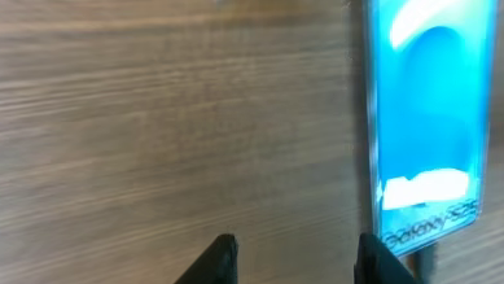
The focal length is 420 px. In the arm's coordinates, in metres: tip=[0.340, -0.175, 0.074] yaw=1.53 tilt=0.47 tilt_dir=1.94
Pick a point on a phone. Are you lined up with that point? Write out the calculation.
Phone: at (430, 3)
Spot straight below the gripper: (210, 140)
Offset right in the image ≈ 0.098 m
Offset up in the image ≈ 0.052 m
Image right, in the arm's axes = (cos(yaw), sin(yaw)) = (cos(1.53), sin(1.53)) = (0.041, 0.999)
Image up, in the arm's axes = (-sin(yaw), cos(yaw)) = (-0.999, 0.041)
Move = offset right × image right + offset up × image up = 0.098 × (0.041, 0.999) + 0.052 × (-0.999, 0.041) = (-0.048, 0.100) m
Target = tip + move = (0.340, -0.175) + (-0.048, 0.100) = (0.292, -0.075) m
Distance to move = √((-0.048)² + 0.100²) = 0.111 m
Lined up (within 0.02 m)? 0.111 ≥ 0.02, so no
